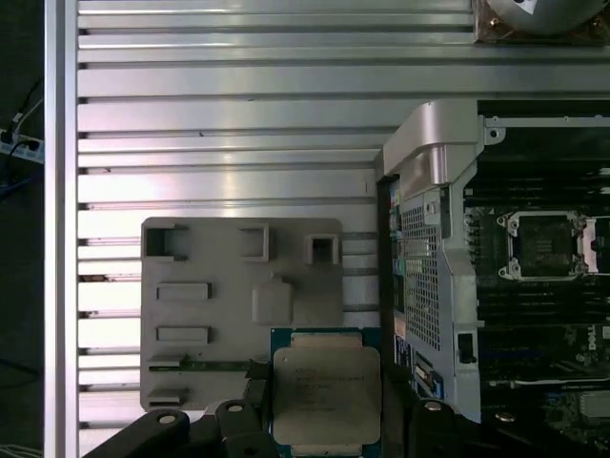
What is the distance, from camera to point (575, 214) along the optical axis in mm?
405

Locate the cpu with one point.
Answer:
[326, 395]

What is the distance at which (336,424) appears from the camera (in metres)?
0.148

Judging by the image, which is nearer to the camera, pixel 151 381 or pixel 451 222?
pixel 451 222

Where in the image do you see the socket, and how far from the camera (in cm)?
[543, 243], 40.4 cm

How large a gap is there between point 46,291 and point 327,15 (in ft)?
1.450

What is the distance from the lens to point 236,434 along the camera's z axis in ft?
0.317

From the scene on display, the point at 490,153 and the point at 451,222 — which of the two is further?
the point at 490,153

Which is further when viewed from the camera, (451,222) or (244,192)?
(244,192)

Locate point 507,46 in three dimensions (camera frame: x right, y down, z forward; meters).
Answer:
(0.238, -0.219, 0.435)

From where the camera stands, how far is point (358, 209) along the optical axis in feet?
1.388

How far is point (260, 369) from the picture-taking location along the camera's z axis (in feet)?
0.482

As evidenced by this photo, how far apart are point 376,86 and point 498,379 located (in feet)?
1.070

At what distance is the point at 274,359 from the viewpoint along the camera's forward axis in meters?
0.149

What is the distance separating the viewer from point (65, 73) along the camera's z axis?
421mm

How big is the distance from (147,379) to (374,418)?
1.089 feet

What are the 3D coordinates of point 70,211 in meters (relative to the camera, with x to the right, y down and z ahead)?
(-0.259, -0.026, 0.415)

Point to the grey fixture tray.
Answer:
[239,287]

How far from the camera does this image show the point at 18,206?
4.010 feet

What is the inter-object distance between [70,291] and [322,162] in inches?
12.33
